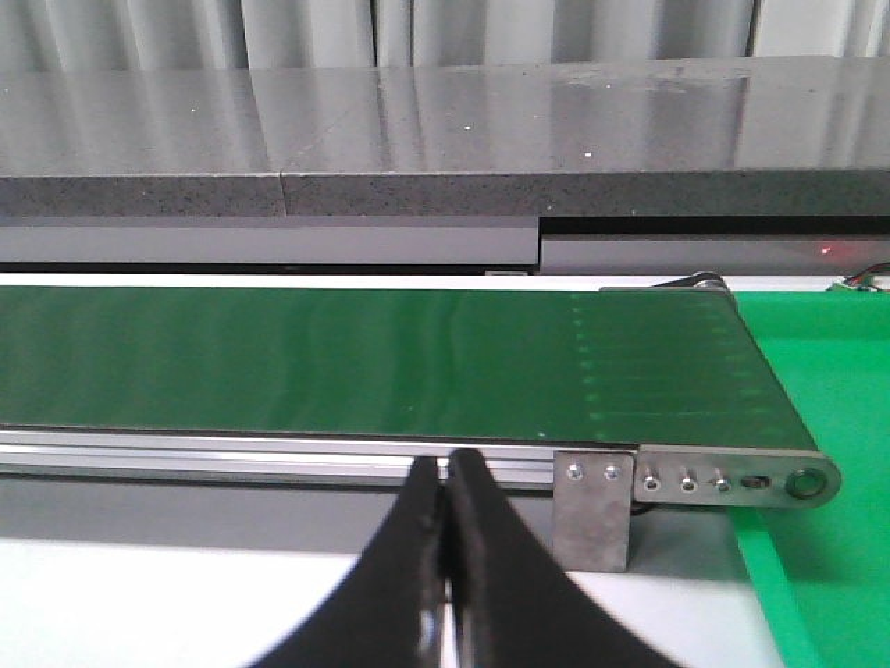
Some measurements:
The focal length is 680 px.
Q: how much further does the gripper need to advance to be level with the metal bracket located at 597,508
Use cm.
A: 15.9cm
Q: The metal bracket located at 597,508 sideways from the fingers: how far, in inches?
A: right 2.6in
